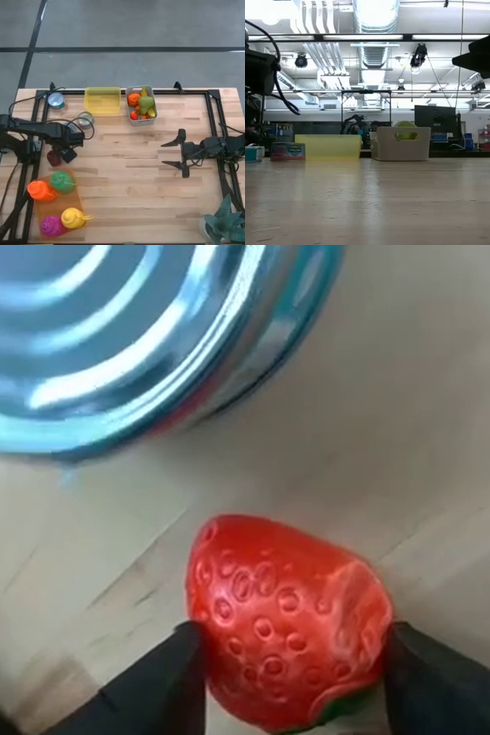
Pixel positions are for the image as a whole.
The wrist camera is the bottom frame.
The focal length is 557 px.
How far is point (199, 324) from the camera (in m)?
0.071
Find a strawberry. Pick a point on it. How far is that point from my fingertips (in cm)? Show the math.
Where the fingertips would meet: at (299, 643), depth ~ 11.0 cm
Strawberry: at (287, 645), depth ~ 9.7 cm
Forward = object depth - fingertip depth = 9.7 - 11.0 = -1.3 cm
Right of the fingertips ~ -0.3 cm
Down from the fingertips ~ -0.2 cm
Straight-line distance = sqrt(forward**2 + right**2 + down**2) = sqrt((-1.3)**2 + (-0.3)**2 + (-0.2)**2) = 1.3 cm
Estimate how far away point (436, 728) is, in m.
0.082
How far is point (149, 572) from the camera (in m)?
0.127
